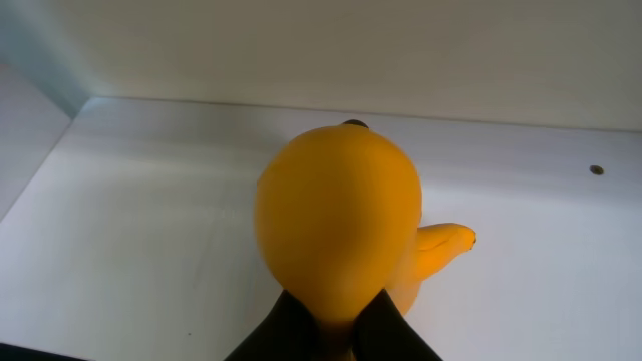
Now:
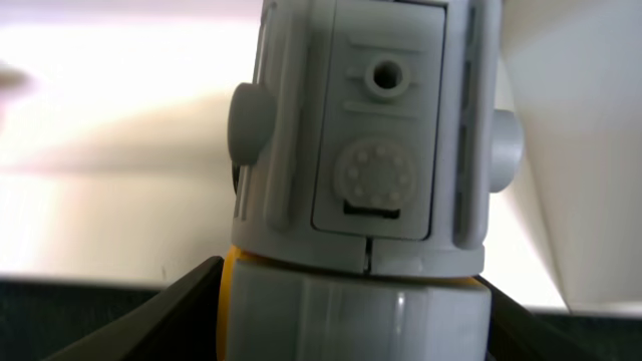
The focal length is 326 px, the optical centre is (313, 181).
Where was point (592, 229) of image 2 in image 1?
out of view
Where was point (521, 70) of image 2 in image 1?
out of view
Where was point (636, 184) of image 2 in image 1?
out of view
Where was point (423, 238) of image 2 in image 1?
out of view
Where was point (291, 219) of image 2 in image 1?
moved
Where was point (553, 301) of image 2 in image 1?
out of view
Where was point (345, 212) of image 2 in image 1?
moved
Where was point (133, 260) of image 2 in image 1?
out of view
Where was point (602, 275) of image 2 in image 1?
out of view
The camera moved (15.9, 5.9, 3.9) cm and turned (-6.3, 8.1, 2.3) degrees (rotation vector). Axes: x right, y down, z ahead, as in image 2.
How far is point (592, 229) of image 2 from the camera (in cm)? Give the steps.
Match in image 1: out of view, so can't triangulate
Depth ≈ 12.4 cm
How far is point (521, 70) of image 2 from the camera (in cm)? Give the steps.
Match in image 1: out of view, so can't triangulate
Depth ≈ 17.0 cm
